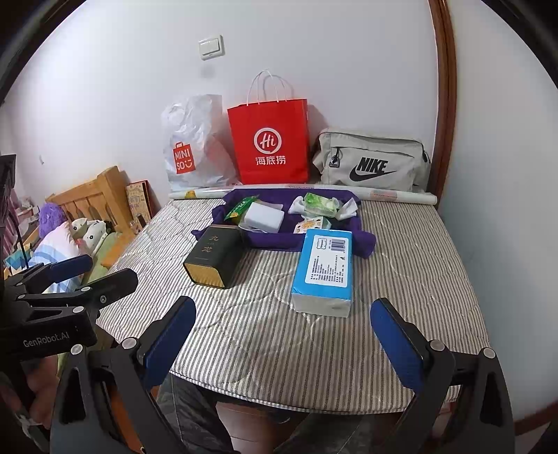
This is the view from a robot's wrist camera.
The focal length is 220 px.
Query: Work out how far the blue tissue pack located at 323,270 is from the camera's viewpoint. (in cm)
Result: 33
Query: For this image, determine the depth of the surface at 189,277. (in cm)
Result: 40
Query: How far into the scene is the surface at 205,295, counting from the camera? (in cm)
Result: 39
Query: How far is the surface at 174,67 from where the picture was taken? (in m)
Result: 0.54
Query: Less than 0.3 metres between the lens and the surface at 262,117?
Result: No
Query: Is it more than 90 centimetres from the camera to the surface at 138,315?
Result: No
